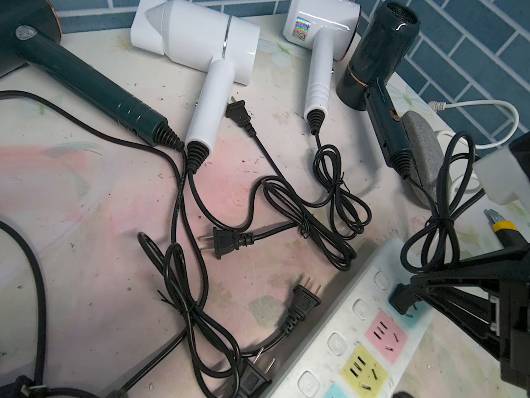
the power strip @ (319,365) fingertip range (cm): 14.2
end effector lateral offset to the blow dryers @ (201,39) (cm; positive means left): +7.2
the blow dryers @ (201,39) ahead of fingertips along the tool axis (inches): 13.0
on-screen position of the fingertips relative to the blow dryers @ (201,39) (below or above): below
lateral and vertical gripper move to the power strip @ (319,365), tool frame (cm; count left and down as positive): -4.7, +9.8
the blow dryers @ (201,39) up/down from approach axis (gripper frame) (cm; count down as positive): -13.9
